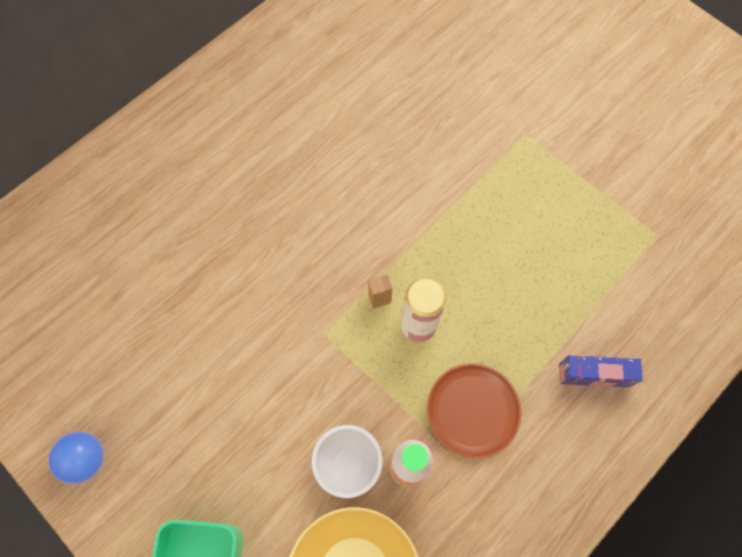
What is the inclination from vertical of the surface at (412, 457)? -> Approximately 90 degrees
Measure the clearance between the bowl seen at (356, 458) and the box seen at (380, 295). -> Approximately 178 mm
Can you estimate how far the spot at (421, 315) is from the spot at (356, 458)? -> Approximately 226 mm
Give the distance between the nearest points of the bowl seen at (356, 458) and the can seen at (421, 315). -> Approximately 149 mm
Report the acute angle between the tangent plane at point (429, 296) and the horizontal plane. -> Approximately 0 degrees
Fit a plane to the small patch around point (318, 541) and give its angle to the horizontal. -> Approximately 54 degrees
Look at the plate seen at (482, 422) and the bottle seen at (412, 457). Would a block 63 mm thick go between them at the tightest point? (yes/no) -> No
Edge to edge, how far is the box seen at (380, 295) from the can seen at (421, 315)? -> Approximately 26 mm
